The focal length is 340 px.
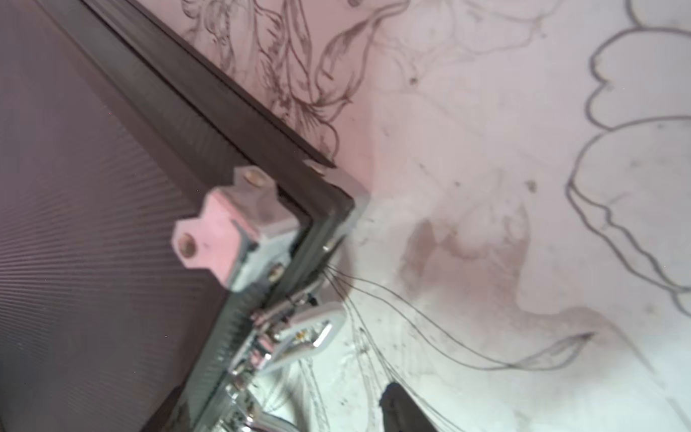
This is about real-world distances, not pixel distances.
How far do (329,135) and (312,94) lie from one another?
1.6cm

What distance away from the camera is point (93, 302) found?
110mm

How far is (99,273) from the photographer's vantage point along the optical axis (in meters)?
0.10

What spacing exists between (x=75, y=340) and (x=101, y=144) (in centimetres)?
8.5

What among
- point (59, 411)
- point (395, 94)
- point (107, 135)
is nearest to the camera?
point (107, 135)

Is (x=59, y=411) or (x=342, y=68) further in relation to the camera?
(x=59, y=411)

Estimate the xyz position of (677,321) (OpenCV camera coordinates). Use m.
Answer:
(0.075, 0.023, 0.095)

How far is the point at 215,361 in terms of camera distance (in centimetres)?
9.0

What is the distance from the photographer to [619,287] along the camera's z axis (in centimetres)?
9.8

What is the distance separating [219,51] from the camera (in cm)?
14.4

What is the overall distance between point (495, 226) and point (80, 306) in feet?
0.49

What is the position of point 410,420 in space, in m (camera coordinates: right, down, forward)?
(0.014, 0.044, 0.084)

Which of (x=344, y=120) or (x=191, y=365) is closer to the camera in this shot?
(x=191, y=365)

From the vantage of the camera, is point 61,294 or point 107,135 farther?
point 61,294

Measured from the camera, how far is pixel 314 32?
0.402 ft

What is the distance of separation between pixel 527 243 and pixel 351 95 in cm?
6.8

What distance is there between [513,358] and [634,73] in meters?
0.07

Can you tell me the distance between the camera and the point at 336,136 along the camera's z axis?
125 millimetres

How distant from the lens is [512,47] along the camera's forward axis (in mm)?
99

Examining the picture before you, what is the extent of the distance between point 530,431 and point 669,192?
7.0 cm

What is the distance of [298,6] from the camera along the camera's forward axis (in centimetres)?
12.4

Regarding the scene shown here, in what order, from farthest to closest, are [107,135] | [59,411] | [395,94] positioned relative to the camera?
[59,411] → [395,94] → [107,135]

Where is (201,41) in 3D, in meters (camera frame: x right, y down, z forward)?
(-0.067, -0.076, 0.148)
